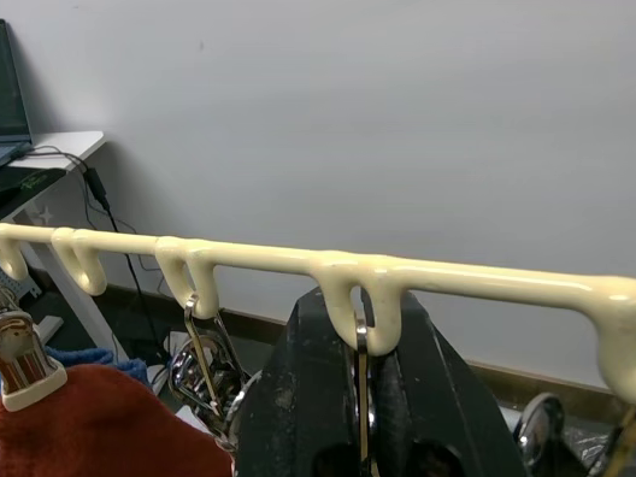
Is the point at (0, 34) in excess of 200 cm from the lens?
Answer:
no
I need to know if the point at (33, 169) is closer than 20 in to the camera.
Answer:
no
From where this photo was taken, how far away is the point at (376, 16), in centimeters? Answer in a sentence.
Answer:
Measured from the camera, the point at (376, 16) is 71.4 cm away.
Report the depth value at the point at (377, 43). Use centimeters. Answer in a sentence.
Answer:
In camera coordinates, the point at (377, 43) has a depth of 73.6 cm.
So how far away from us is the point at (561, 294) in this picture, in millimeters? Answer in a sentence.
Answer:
Relative to the camera, the point at (561, 294) sits at a depth of 65 mm.
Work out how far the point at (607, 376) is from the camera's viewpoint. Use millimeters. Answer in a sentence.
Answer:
Along the camera's viewing axis, the point at (607, 376) is 70 mm out.
